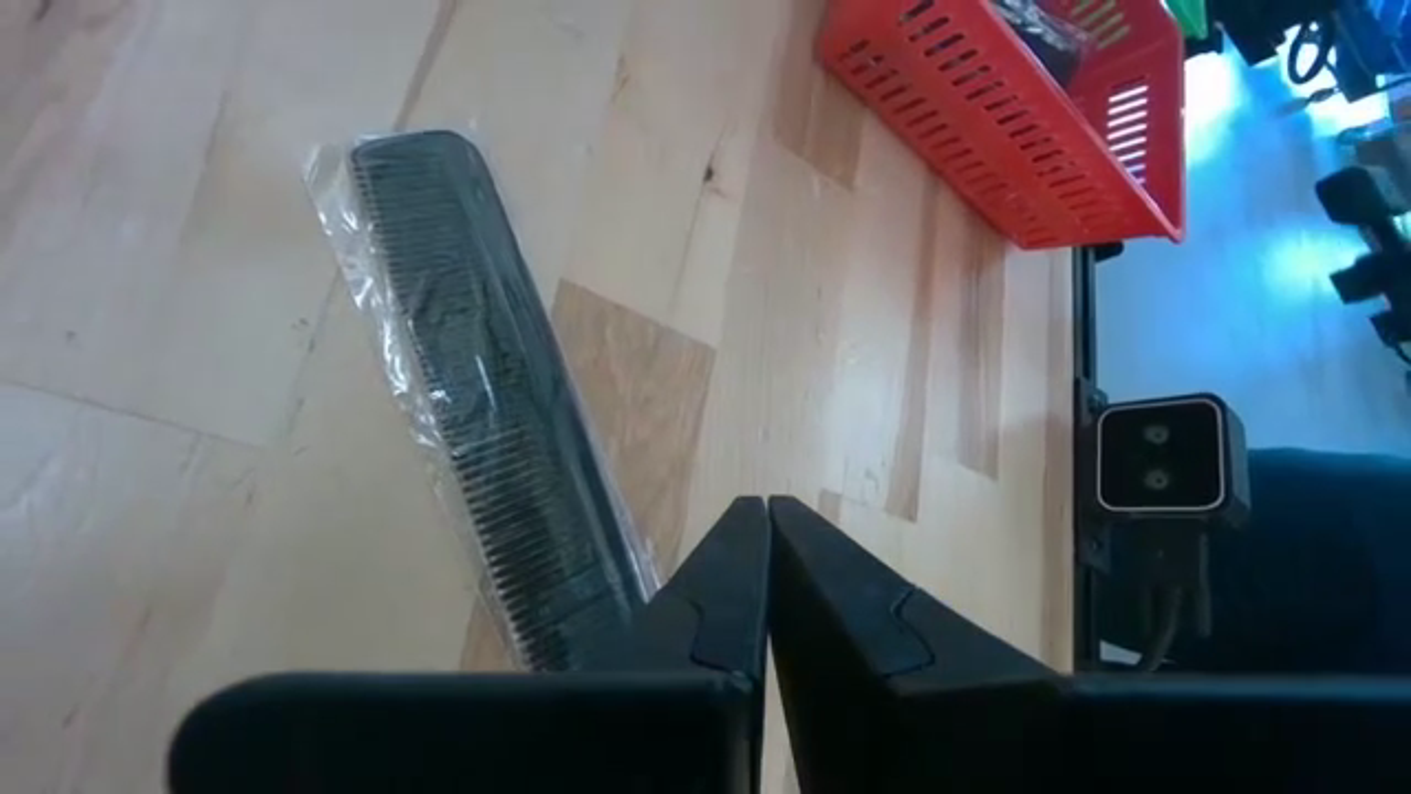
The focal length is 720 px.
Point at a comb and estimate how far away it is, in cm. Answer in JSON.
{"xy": [552, 537], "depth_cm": 15.2}
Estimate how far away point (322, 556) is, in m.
0.13
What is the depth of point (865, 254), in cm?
23.6
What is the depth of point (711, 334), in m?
0.19
